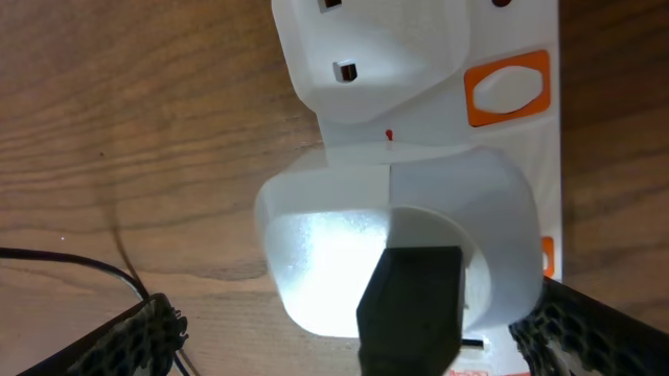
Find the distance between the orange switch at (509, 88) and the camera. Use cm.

I'd estimate 8.5 cm.

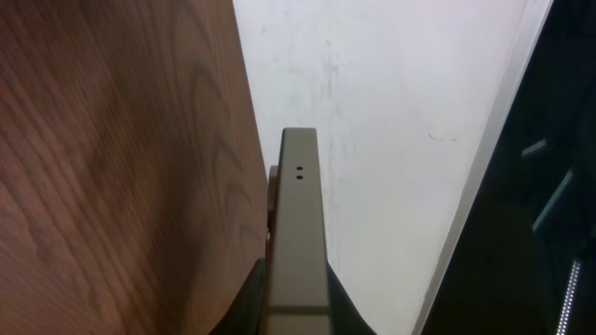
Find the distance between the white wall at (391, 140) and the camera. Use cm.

I'd estimate 45.7 cm.

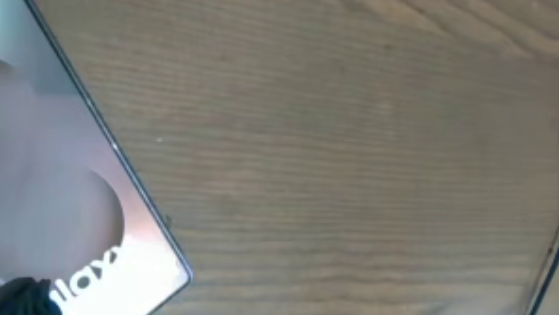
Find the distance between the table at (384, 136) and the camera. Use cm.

I'd estimate 37.3 cm.

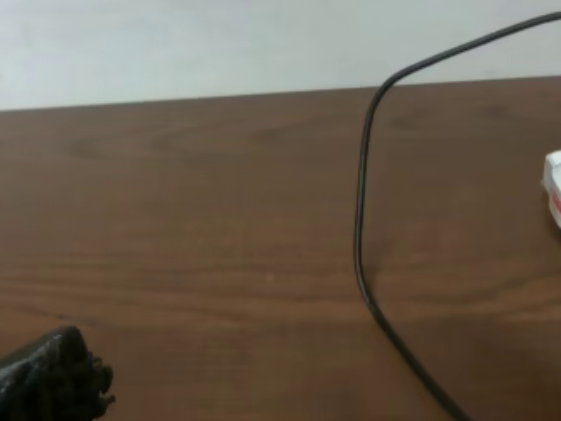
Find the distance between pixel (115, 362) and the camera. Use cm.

I'd estimate 33.2 cm.

